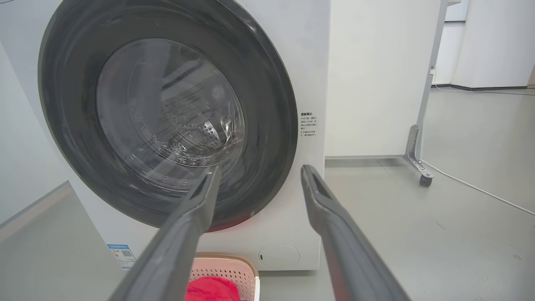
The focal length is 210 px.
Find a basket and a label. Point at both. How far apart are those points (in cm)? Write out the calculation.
Basket: at (214, 264), depth ≈ 49.5 cm
Label: at (309, 119), depth ≈ 39.2 cm
Offset in the image plane ≈ 38.5 cm
Depth offset = 49.5 − 39.2 = 10.3 cm
Total distance = √(offset in the image plane² + depth offset²) = √(38.5² + 10.3²) = 39.9 cm
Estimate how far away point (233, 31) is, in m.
0.31
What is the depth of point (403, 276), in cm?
57.7
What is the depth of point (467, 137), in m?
1.37
